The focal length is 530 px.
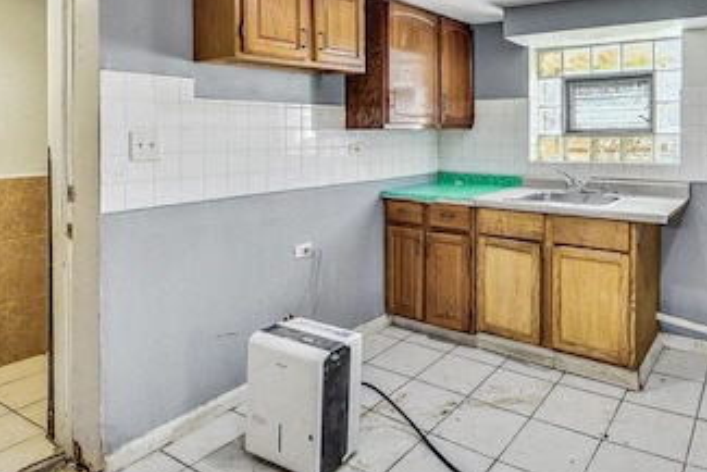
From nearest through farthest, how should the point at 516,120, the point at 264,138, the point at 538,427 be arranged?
the point at 538,427 < the point at 264,138 < the point at 516,120

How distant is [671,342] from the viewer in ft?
9.65

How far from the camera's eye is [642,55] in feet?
9.53

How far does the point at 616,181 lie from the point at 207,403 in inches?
97.1

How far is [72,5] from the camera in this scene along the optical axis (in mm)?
2336

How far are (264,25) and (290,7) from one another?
0.19 metres

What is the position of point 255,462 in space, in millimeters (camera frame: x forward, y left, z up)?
(2451, 340, -870)

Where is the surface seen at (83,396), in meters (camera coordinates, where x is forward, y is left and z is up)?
(2.53, 0.99, -0.59)

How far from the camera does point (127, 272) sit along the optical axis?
247cm

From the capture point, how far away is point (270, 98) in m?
2.89

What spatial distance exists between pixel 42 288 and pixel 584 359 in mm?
3094

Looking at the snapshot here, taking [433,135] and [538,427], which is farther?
[433,135]

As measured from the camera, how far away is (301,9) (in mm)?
2608

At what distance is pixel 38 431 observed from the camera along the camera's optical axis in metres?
2.85

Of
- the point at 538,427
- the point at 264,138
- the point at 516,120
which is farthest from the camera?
the point at 516,120

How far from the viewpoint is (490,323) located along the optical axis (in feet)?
10.4

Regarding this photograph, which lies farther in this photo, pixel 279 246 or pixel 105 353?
pixel 279 246

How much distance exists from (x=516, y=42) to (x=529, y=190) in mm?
1004

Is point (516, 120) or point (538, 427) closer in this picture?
point (538, 427)

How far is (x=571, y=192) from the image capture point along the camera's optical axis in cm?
313

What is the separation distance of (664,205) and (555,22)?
1.24m

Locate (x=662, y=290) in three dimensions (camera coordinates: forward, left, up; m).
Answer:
(2.93, -1.83, -0.33)

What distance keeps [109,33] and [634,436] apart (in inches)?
106
